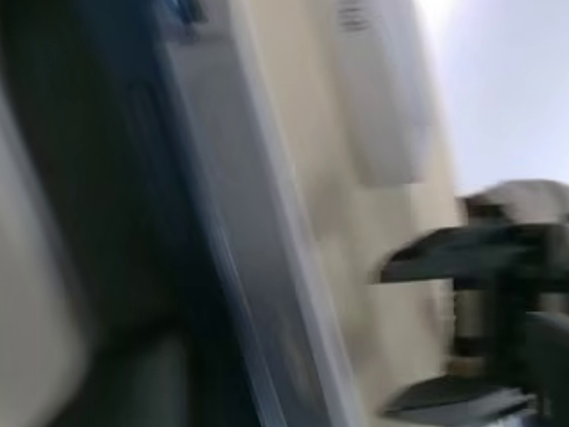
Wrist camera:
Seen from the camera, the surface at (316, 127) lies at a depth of 31 centimeters.
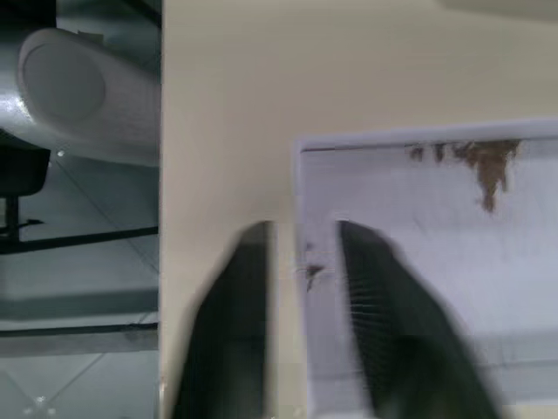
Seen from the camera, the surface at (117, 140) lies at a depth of 30 centimeters.
